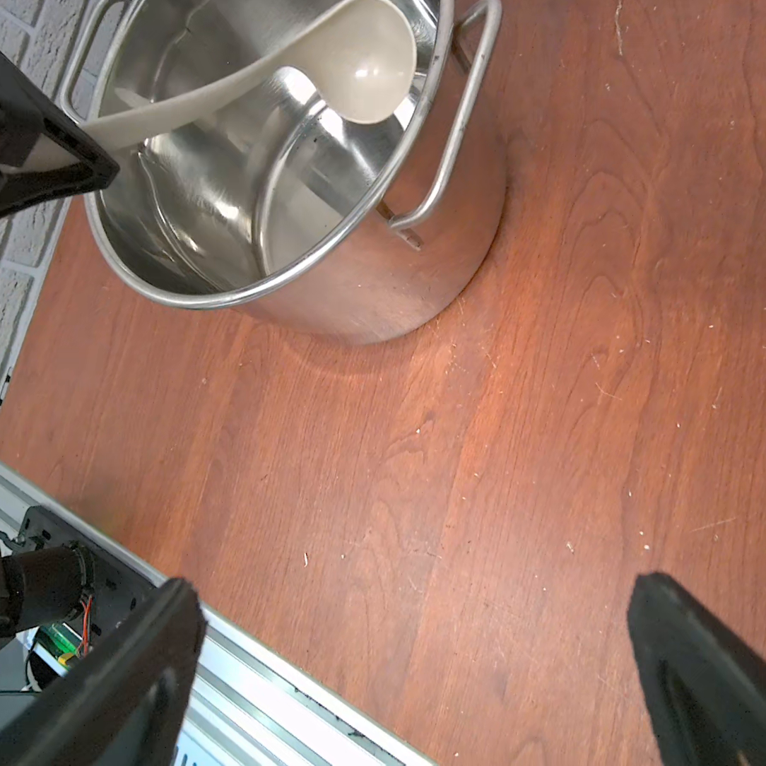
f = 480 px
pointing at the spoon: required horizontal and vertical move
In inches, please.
Left by 1.7in; up by 4.1in.

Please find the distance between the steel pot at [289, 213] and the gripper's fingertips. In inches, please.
16.1in.

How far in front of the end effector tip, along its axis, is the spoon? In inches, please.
10.8in.

